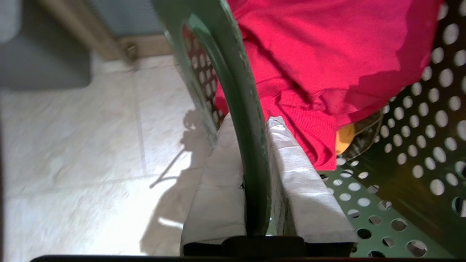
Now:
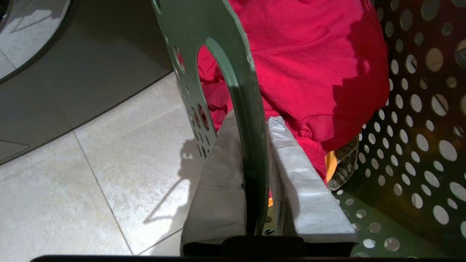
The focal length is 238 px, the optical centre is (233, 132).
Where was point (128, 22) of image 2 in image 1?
out of view
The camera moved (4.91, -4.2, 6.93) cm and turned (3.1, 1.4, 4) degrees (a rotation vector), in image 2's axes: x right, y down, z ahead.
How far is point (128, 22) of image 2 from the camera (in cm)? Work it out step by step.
Same point in image 1: out of view, so can't triangulate
Estimated depth ≈ 51.8 cm
